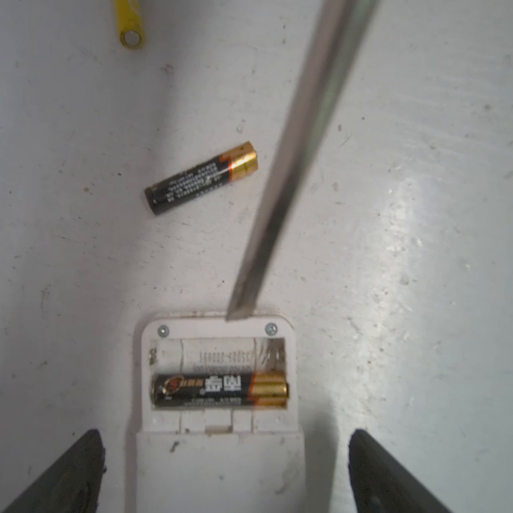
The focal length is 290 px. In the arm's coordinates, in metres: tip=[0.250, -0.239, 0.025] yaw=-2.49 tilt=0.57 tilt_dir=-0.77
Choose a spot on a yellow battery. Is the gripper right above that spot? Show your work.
Yellow battery: pixel (130, 22)
Where the gripper would land: (218, 437)
Offset right in the image ≈ -0.032 m
Offset up in the image ≈ 0.144 m
Image right, in the arm's axes = (cos(yaw), sin(yaw)) = (cos(-2.49), sin(-2.49)) = (-0.795, -0.606)
Image up, in the arm's axes = (-sin(yaw), cos(yaw)) = (0.606, -0.795)
Move = offset right × image right + offset up × image up = -0.032 × (-0.795, -0.606) + 0.144 × (0.606, -0.795) = (0.113, -0.095) m
New position = tip + move = (0.250, -0.239) + (0.113, -0.095) = (0.363, -0.334) m
Length of the move = √(0.113² + (-0.095)²) = 0.148 m
Lined up (within 0.02 m)? 0.148 ≥ 0.02, so no
